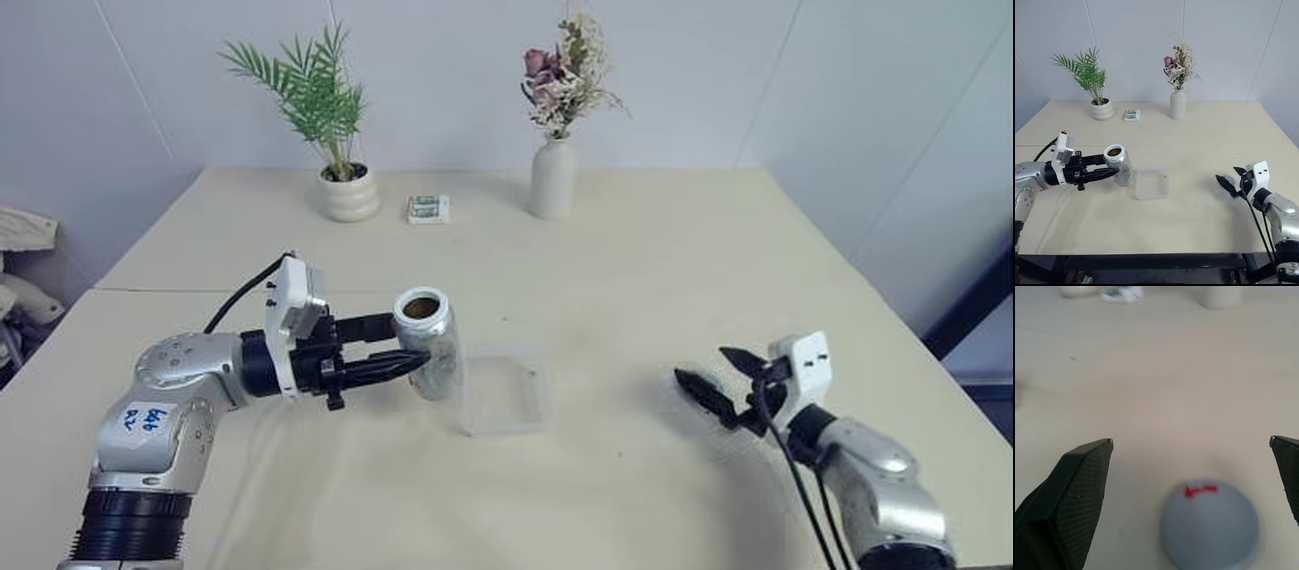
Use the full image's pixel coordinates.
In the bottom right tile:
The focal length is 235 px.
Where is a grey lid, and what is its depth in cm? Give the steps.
Pixel: (1211, 526)
Edge pixels: (1160, 524), (1259, 524)
Apparent span = 1259 - 1160 = 99 px
Physical span ≈ 5.4 cm
Depth = focal length · physical span / apparent span = 235 · 5.4 / 99 = 12.8 cm
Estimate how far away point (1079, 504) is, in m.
0.07
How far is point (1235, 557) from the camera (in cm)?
11.4
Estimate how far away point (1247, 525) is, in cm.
12.5
